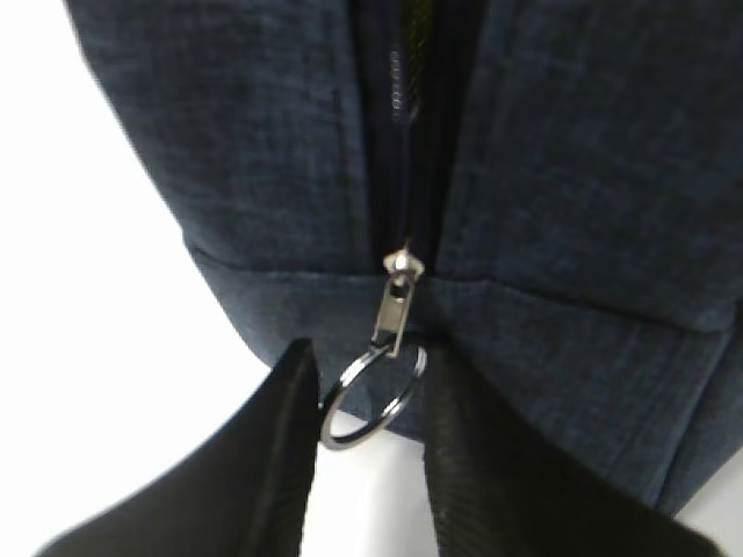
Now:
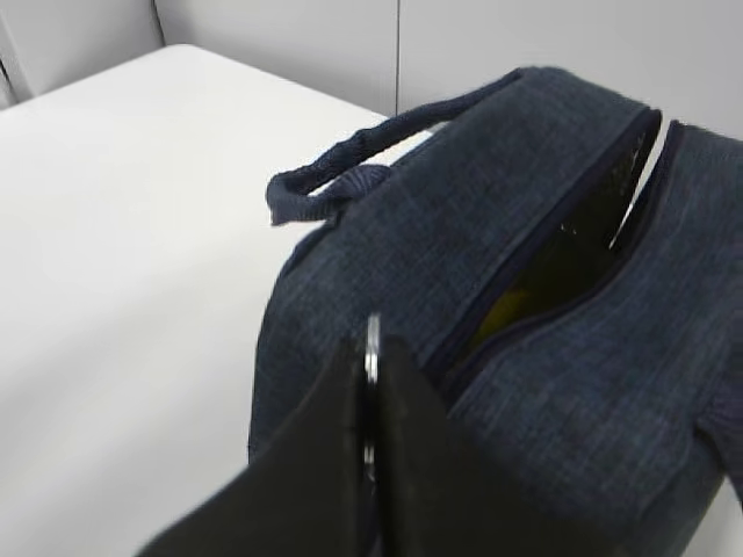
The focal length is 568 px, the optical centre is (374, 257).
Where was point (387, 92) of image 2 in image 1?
out of view
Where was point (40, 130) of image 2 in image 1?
out of view
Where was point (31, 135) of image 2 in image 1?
out of view
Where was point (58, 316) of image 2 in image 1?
out of view
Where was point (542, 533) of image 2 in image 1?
on the gripper
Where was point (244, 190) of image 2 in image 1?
out of view
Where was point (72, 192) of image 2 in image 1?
out of view
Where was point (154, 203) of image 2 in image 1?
out of view
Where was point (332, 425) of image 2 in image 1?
on the gripper
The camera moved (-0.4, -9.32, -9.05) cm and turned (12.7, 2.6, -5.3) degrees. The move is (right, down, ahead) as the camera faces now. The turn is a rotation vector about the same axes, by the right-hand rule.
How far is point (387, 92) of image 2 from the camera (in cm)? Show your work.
Same point in image 1: out of view, so can't triangulate
Depth: about 68.1 cm
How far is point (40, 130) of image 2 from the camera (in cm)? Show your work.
Same point in image 1: out of view, so can't triangulate
Depth: about 65.9 cm
